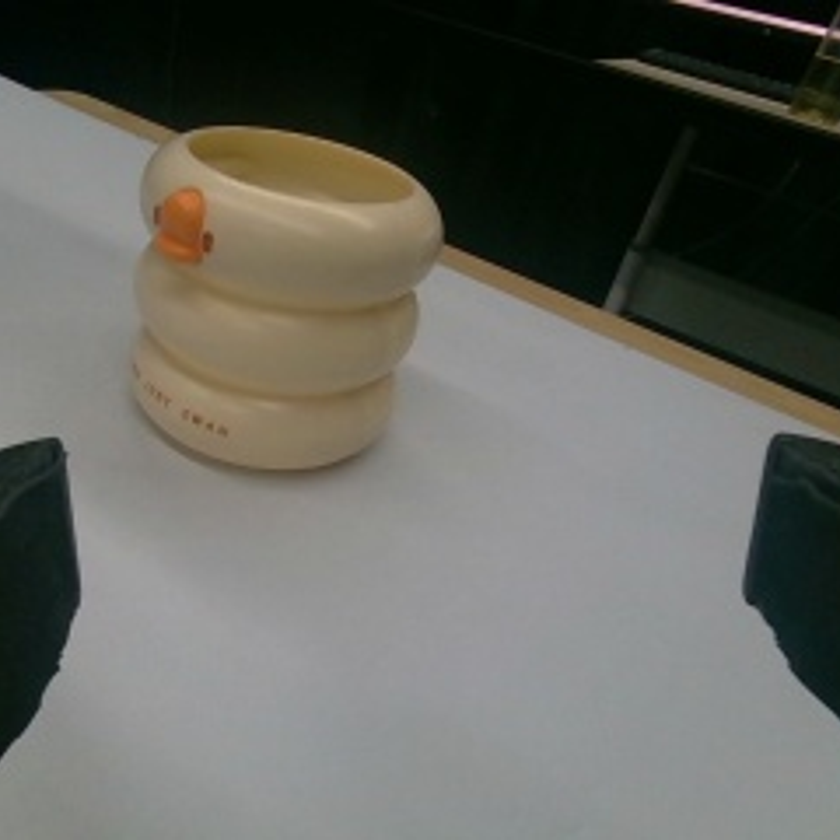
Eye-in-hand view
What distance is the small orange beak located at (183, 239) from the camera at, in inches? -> 8.9 in.
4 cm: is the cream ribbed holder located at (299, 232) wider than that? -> Yes.
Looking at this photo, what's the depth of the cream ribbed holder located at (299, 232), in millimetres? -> 222 mm.
